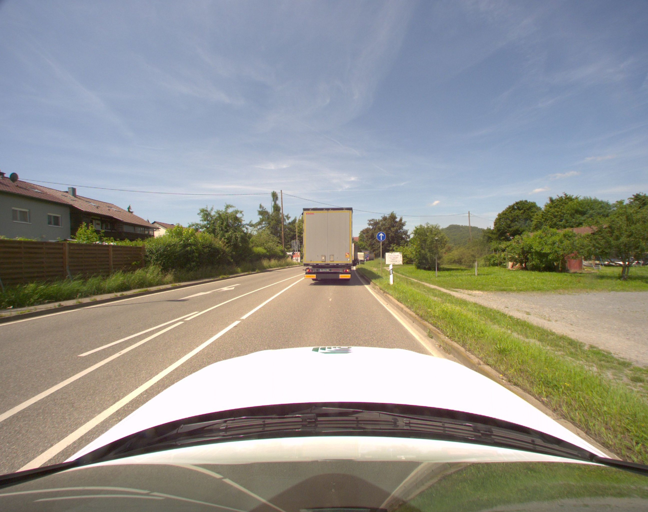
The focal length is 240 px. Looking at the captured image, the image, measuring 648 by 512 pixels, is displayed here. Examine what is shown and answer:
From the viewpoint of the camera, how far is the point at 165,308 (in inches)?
287

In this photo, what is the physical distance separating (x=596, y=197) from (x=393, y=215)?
32550 mm

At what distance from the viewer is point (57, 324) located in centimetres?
567

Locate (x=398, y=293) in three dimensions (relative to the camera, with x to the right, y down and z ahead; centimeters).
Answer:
(237, 130, 826)

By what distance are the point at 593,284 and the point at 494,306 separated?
9792 millimetres

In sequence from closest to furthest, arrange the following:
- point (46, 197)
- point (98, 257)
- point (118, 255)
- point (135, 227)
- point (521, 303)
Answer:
point (521, 303) → point (98, 257) → point (118, 255) → point (46, 197) → point (135, 227)

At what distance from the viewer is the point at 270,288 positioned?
11515mm

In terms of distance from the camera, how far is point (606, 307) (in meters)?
8.23

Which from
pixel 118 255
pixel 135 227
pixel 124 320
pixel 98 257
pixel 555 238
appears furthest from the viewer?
pixel 135 227

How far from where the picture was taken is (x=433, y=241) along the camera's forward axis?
17848 millimetres

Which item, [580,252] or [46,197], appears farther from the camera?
[46,197]

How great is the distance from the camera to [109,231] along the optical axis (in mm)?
31995

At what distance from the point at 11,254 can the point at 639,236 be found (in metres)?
28.3

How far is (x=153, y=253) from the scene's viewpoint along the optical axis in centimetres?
1312

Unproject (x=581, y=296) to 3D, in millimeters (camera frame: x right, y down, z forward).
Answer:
(10949, 1775, 10491)

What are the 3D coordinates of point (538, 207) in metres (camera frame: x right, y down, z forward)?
(46.27, -10.16, 53.32)

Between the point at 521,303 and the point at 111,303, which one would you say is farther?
the point at 521,303

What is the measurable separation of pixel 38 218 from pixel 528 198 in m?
77.5

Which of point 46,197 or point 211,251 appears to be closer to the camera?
point 211,251

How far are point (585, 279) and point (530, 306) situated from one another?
9356 millimetres

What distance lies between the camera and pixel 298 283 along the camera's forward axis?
44.0 ft

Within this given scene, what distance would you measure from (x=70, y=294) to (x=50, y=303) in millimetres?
744

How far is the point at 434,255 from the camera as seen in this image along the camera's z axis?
17812 millimetres
